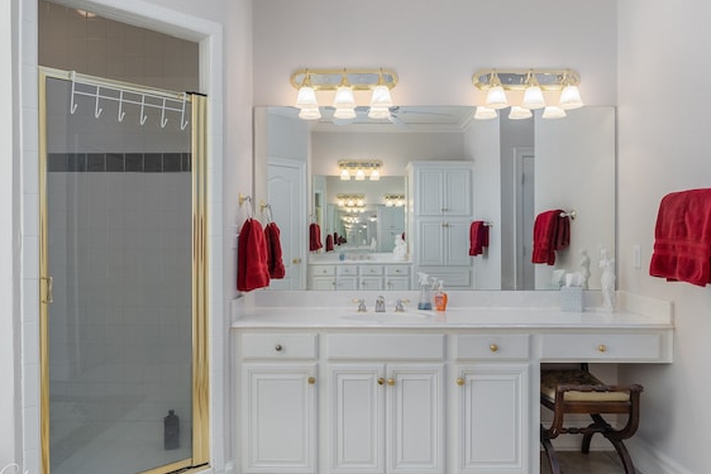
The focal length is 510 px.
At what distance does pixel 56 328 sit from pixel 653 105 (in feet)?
9.69

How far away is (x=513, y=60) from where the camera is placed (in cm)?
299

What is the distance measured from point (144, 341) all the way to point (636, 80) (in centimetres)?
284

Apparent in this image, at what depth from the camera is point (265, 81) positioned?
2.93 meters

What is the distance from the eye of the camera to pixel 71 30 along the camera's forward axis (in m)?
1.99

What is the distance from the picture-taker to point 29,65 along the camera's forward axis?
1.81m

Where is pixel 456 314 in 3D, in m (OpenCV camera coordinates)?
(0.54, 0.42, 2.77)

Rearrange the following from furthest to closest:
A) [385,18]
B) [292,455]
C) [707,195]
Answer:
[385,18] > [292,455] > [707,195]

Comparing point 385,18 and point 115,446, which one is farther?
point 385,18

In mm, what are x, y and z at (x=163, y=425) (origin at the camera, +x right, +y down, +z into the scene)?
(-877, 862, 2288)

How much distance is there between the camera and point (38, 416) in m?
1.85

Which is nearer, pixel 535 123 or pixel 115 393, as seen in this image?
pixel 115 393

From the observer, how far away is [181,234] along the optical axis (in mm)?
2325

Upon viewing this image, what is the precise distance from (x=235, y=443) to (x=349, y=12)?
2.42 meters

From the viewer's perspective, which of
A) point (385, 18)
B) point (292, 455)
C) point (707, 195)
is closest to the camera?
point (707, 195)

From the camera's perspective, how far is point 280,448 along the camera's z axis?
2436 mm

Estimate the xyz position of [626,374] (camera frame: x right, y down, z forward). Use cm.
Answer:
(153, 78, 292)

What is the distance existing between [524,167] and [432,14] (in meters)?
1.03

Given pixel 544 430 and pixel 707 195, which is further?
pixel 544 430

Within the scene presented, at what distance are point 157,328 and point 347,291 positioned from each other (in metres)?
1.11

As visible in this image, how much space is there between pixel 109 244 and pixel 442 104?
6.35 feet

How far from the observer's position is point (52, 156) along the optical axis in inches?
76.2

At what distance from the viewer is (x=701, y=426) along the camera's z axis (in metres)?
2.28
